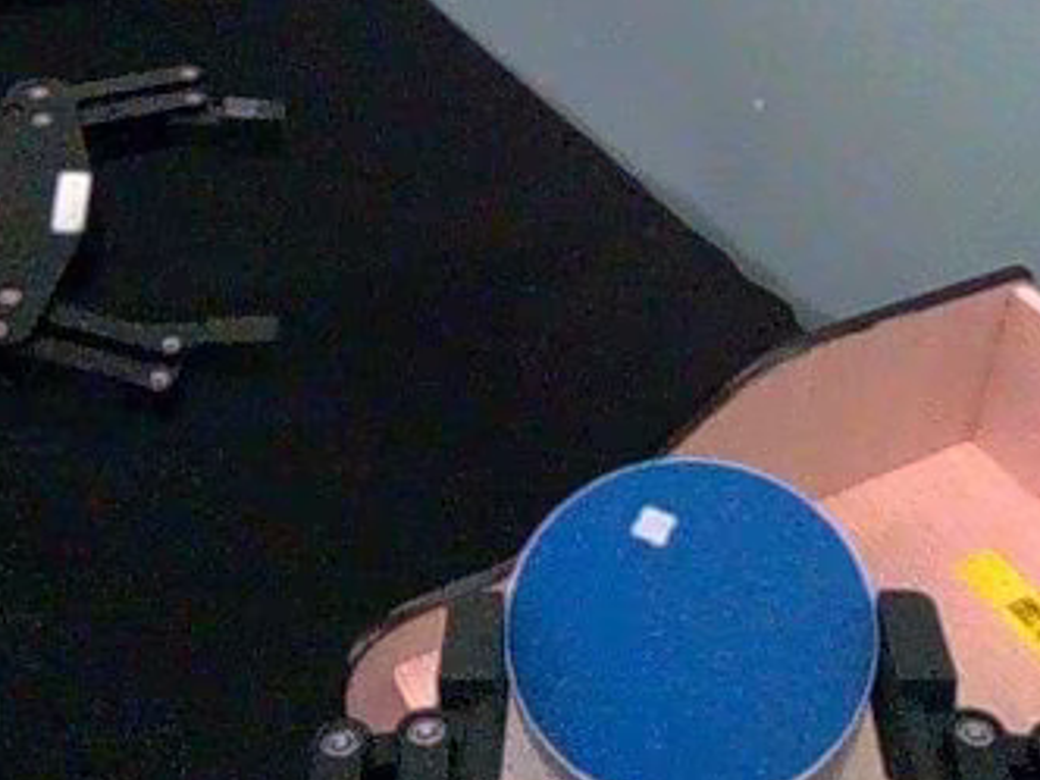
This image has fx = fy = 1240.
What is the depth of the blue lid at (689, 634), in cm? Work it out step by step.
Actual span ≈ 4.5 cm
Opposite edges: (509, 634), (875, 634)
Span in the image = 875 - 509 = 366 px
Depth = focal length · actual span / span in the image = 1240 · 4.5 / 366 = 15.2 cm
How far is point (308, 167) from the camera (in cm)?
62.2
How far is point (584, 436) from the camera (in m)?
0.466
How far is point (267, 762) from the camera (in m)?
0.346
